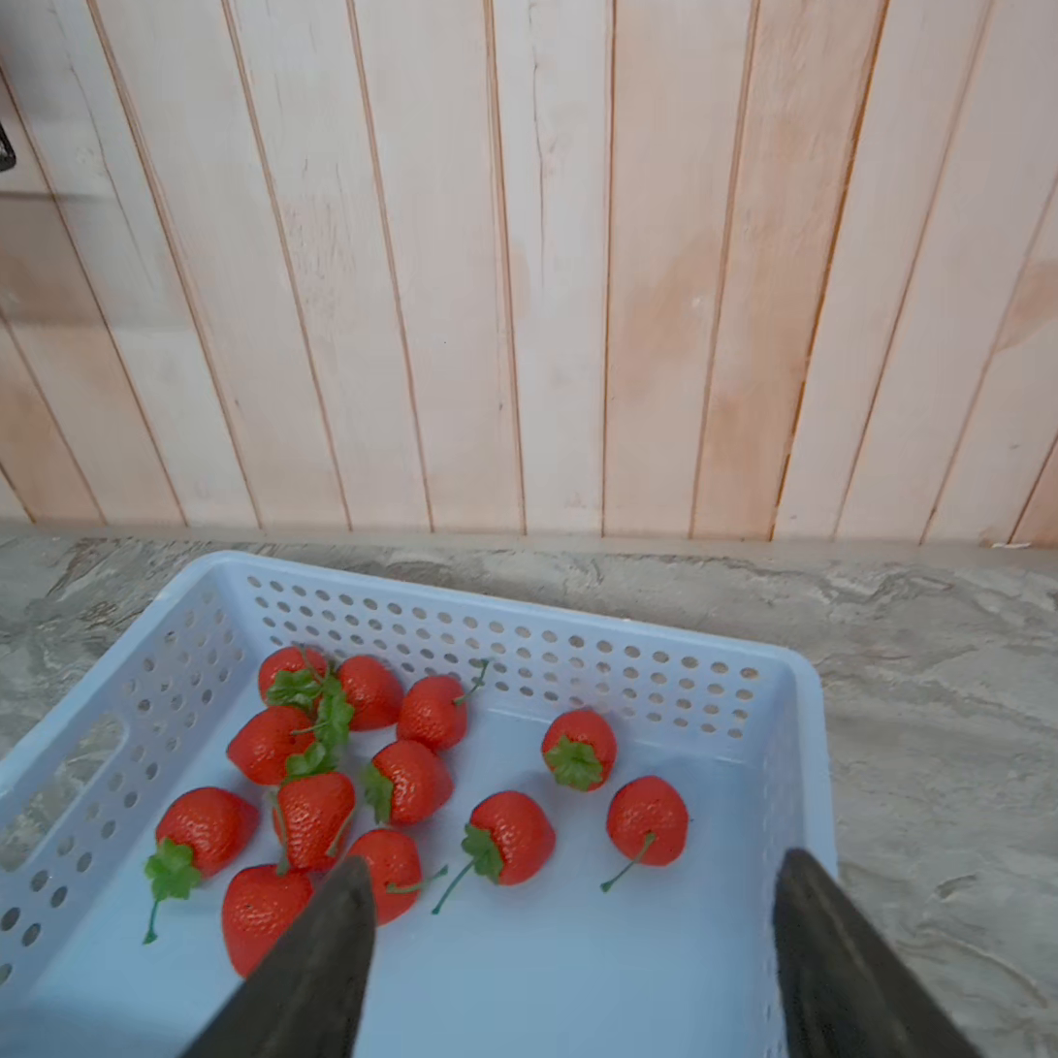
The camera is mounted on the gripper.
What does the strawberry at column 576, row 748 measure across?
About 38 millimeters

